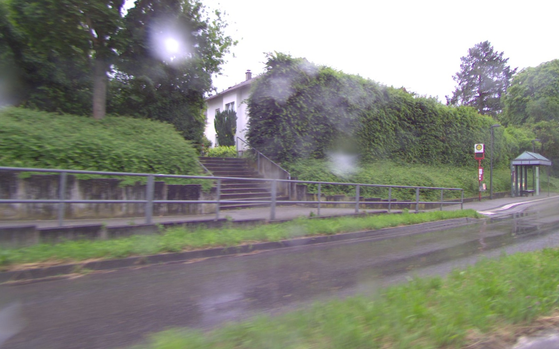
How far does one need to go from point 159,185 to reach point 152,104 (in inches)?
313

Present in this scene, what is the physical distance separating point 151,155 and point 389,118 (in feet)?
42.7

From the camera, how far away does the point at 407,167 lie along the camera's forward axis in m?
17.0

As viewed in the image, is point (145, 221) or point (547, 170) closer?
point (145, 221)

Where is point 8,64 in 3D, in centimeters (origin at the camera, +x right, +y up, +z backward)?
(-974, 380, -1243)

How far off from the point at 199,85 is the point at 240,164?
5.04 meters

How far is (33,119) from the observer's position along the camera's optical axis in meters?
9.15

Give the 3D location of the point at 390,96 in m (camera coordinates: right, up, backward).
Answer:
(5.87, 3.99, -17.87)

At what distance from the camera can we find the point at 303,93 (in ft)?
45.4

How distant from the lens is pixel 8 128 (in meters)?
7.80

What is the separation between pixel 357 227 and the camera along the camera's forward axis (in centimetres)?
891

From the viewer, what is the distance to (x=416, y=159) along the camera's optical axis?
66.4 ft

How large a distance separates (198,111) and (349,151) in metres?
7.89

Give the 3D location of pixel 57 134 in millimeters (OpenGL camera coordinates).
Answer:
(-5489, 955, -8549)

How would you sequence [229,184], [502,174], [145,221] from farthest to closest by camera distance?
1. [502,174]
2. [229,184]
3. [145,221]

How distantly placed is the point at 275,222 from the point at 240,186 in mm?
4082

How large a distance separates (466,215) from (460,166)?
12408 mm

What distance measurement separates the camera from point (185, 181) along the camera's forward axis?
9415 millimetres

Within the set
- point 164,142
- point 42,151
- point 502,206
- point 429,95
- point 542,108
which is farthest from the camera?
point 542,108

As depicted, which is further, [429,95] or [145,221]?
[429,95]

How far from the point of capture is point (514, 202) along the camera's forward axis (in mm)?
17529

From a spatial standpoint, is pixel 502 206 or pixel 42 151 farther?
pixel 502 206

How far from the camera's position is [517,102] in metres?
44.4
